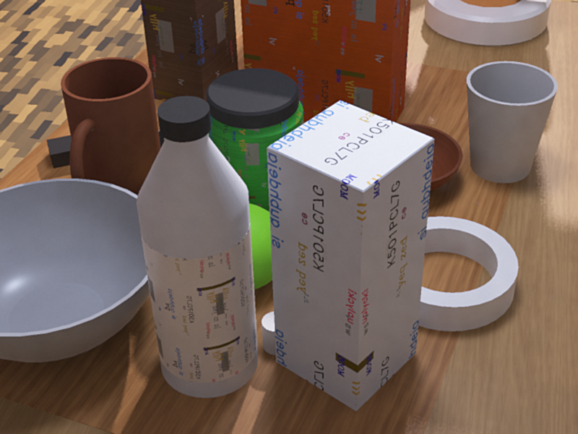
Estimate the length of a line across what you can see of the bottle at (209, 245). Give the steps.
True span ≈ 6.6 cm
Edges: (144, 250), (250, 243)
Apparent span = sqrt((250 - 144)^2 + (250 - 243)^2) = 106 px
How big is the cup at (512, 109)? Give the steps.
True span ≈ 10.6 cm
Edges: (512, 61), (512, 181)
Apparent span = 181 - 61 = 120 px
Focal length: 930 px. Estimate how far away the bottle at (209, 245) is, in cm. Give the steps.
Distance = focal length * true span / apparent span = 930 * 6.6 / 106 = 57.9 cm
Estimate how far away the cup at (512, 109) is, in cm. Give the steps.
Distance = focal length * true span / apparent span = 930 * 10.6 / 120 = 82.2 cm
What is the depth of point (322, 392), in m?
0.636
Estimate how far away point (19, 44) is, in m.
2.502
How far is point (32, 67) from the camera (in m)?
2.397
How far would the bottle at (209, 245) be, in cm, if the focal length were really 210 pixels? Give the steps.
Distance = focal length * true span / apparent span = 210 * 6.6 / 106 = 13.1 cm
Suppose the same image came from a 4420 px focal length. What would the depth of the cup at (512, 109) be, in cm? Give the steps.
Distance = focal length * true span / apparent span = 4420 * 10.6 / 120 = 390.4 cm
